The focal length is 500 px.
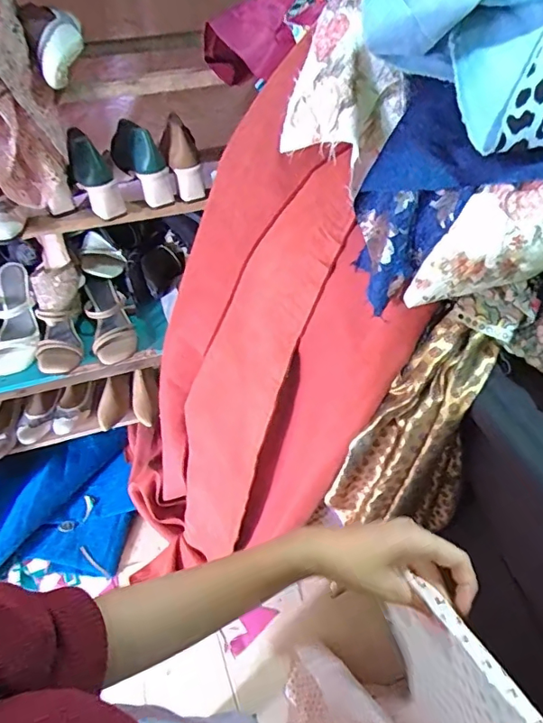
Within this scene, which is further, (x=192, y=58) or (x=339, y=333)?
(x=192, y=58)

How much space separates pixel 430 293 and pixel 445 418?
16.4 centimetres

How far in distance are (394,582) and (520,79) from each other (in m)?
0.481

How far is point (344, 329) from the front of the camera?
0.701m

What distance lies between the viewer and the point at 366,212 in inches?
23.86

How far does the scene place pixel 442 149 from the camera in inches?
21.91

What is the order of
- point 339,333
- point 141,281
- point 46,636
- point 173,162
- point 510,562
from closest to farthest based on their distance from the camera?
1. point 46,636
2. point 339,333
3. point 510,562
4. point 173,162
5. point 141,281

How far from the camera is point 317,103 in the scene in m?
0.588

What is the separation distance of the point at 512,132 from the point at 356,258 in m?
0.221

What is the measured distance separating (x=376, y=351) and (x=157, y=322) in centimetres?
51.7

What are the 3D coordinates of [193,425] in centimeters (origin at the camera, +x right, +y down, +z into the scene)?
(-16.5, 13.5, 106.6)

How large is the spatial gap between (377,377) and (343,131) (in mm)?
329

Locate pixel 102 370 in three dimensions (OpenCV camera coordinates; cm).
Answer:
(-33.3, 1.9, 99.2)

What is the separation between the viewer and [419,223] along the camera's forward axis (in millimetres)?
576

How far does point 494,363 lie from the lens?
62.9cm

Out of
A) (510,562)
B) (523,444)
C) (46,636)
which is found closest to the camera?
(46,636)

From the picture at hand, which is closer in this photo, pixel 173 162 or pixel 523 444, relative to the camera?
pixel 523 444

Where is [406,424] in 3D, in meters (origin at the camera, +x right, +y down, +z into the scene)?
(0.182, 0.084, 0.678)

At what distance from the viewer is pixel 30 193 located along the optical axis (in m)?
0.809

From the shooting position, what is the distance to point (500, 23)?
0.494m

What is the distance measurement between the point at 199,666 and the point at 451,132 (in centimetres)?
117.6

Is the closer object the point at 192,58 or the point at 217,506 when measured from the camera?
the point at 192,58

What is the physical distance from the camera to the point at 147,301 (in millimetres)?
1085
